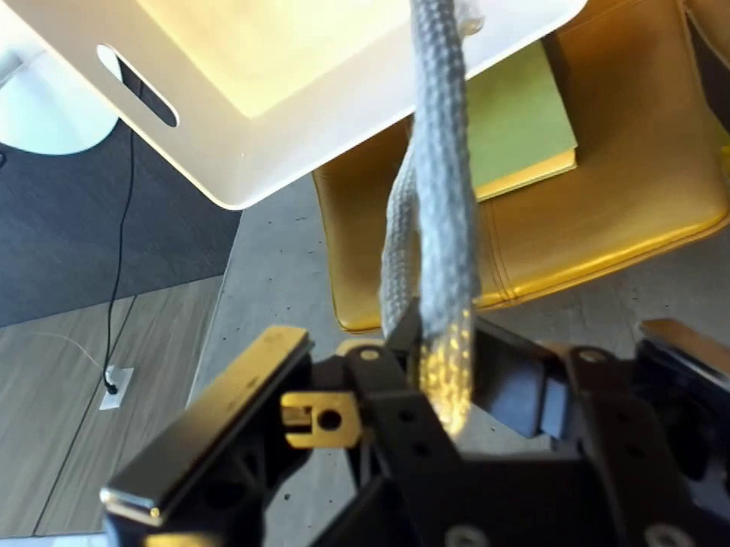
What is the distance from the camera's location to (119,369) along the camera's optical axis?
1.797 m

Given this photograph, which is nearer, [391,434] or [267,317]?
[391,434]

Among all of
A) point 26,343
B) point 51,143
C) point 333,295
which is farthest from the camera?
point 26,343

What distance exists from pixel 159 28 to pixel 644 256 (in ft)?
1.716

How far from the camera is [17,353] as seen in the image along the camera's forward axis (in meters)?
2.083

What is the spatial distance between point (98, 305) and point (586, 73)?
1.960 m

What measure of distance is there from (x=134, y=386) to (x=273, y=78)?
1375mm

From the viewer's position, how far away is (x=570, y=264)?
460 mm

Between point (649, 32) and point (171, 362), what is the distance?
1.553 m

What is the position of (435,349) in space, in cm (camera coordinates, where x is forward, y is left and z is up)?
(14.7, -1.8, -2.0)

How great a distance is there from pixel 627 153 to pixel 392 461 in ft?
1.582

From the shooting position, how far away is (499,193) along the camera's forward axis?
529 mm

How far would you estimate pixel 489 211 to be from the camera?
20.80 inches

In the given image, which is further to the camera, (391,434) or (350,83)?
(350,83)

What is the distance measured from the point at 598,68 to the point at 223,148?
394 mm

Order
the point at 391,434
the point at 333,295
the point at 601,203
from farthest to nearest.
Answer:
the point at 333,295
the point at 601,203
the point at 391,434

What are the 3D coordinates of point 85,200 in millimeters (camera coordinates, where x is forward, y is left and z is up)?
(1688, 866, 225)

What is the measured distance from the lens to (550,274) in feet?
1.535

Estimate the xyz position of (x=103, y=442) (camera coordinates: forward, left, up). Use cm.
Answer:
(162.3, 77.9, -50.4)

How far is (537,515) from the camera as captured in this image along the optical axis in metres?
0.083

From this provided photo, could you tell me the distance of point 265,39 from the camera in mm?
600

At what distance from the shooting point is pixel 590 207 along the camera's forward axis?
47.7cm
